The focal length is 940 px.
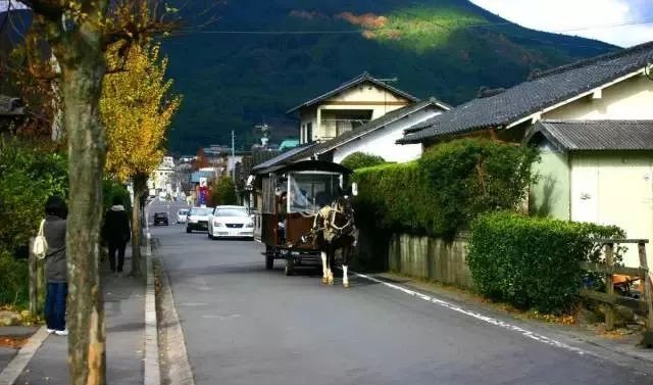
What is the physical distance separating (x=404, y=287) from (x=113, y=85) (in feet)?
30.1

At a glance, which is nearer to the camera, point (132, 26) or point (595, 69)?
point (132, 26)

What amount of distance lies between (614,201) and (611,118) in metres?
3.43

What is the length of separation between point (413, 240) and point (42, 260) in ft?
39.3

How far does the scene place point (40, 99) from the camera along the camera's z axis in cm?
2514

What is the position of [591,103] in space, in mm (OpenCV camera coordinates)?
(6579, -2206, 23422)

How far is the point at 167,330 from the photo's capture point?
47.6 ft

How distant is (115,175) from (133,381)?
17.6m

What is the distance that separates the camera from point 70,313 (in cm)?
664

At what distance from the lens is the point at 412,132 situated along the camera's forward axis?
35312mm

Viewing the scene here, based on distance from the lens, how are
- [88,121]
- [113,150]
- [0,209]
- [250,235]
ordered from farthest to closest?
1. [250,235]
2. [113,150]
3. [0,209]
4. [88,121]

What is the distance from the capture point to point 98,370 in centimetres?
666

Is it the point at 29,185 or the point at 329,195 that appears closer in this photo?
the point at 29,185

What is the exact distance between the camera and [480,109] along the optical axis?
95.9 ft

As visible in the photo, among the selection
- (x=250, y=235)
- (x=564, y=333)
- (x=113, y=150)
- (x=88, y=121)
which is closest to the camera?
(x=88, y=121)

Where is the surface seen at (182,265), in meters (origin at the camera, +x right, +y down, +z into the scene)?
(-4.51, 2.26, 29.42)

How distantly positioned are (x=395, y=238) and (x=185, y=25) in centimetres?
1931

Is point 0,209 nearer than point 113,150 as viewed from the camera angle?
Yes

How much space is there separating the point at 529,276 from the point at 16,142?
1187 cm

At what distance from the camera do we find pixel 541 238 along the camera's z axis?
1507cm

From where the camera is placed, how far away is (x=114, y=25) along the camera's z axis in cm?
714

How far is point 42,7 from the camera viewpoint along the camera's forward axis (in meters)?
6.60

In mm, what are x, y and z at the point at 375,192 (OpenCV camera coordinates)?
(1462, 0, 27844)
